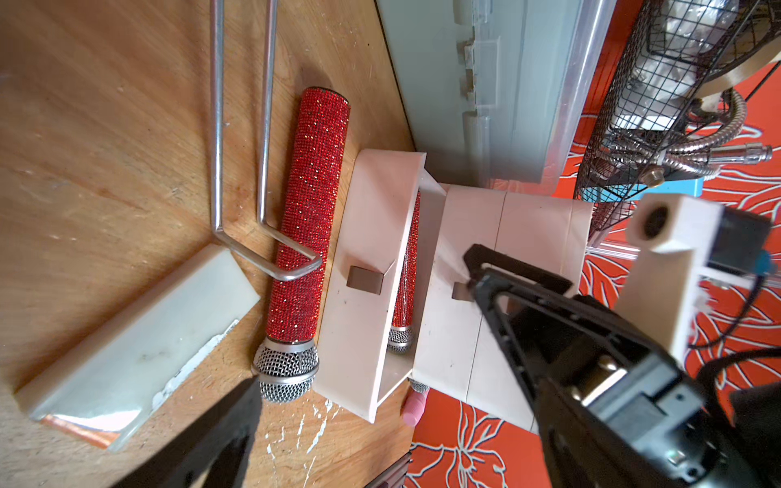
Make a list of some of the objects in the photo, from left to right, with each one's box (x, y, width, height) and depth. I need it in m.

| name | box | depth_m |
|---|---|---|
| white rectangular block | [16, 244, 243, 206] | 0.131 |
| red glitter microphone | [253, 87, 97, 316] | 0.206 |
| red glitter microphone | [387, 192, 33, 162] | 0.388 |
| pink microphone | [401, 379, 29, 48] | 0.633 |
| black wire basket | [574, 0, 207, 235] | 0.331 |
| metal flexible hose | [610, 152, 38, 17] | 0.388 |
| metal flexible hose | [663, 152, 56, 28] | 0.355 |
| metal flexible hose | [685, 152, 25, 13] | 0.350 |

